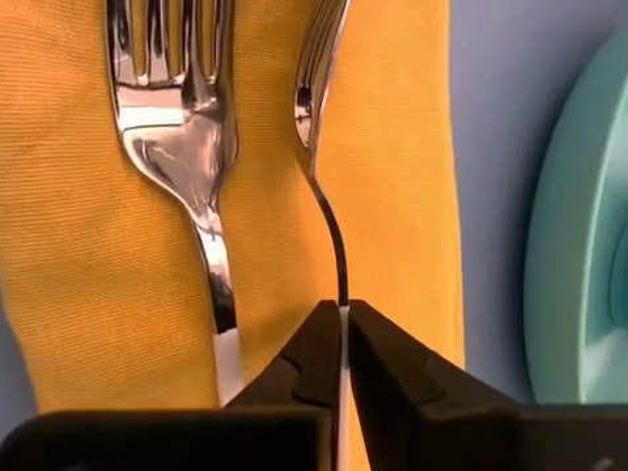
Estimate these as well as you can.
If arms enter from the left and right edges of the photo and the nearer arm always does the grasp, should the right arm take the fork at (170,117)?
no
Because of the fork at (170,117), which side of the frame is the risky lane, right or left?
left
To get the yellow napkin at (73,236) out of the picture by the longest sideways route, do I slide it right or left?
right
